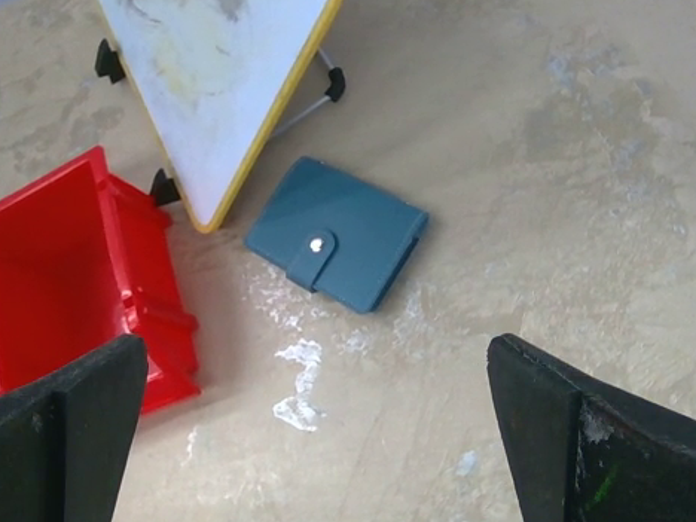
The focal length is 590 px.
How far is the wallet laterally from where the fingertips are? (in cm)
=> right: 1.6 centimeters
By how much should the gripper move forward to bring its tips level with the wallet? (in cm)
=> 18.2 centimeters
